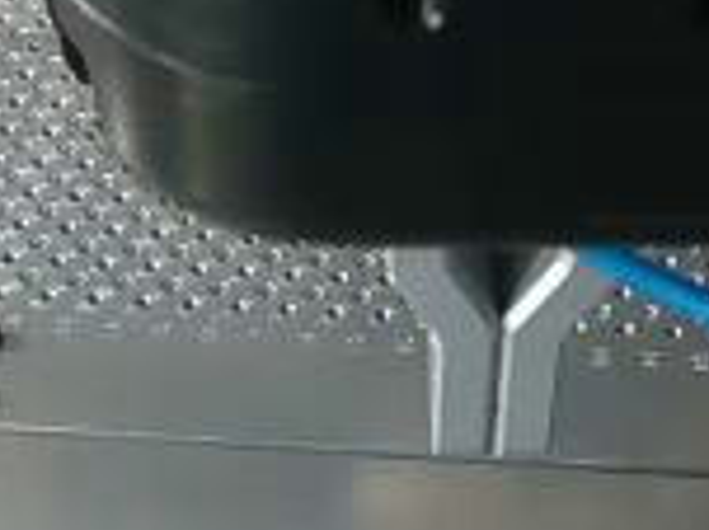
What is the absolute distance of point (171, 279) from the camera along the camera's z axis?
602 millimetres

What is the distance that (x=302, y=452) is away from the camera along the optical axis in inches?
21.26

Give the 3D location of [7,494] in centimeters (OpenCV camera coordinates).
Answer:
(-12.8, 8.5, 52.6)

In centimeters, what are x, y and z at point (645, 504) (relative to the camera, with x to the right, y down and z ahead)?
(10.8, 8.9, 52.3)

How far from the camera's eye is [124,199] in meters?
0.635

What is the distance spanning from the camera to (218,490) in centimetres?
52.7

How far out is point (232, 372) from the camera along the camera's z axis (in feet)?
1.859

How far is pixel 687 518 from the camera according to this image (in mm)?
520

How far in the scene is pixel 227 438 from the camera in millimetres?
544

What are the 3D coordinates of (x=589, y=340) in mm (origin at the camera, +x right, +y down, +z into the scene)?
(96, 31, 579)

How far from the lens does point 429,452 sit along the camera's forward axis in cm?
54.0

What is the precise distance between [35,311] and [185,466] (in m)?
0.103

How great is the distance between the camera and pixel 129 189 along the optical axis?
2.098 ft
